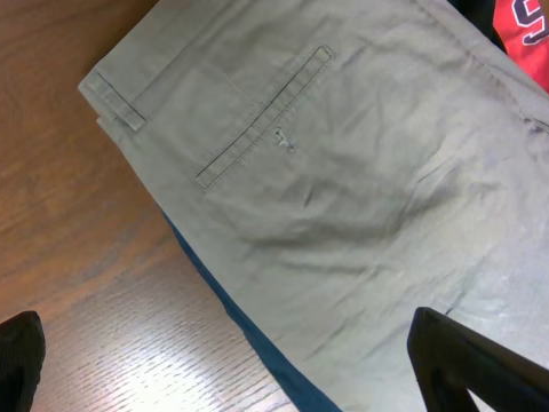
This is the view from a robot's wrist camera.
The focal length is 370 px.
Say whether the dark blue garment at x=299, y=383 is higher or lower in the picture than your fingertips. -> lower
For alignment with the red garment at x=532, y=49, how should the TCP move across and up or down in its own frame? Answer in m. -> right by 0.268, up by 0.061
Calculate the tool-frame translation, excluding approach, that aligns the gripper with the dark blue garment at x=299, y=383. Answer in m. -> right by 0.062, down by 0.192
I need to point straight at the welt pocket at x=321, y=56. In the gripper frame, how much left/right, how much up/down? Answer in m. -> right by 0.071, up by 0.057
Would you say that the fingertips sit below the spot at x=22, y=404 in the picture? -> no
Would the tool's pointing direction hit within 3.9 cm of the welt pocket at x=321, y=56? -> no
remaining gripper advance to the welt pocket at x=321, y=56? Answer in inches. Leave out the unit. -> 8.7
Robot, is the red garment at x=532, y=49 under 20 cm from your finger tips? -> no
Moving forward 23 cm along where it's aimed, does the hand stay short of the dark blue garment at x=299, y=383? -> no
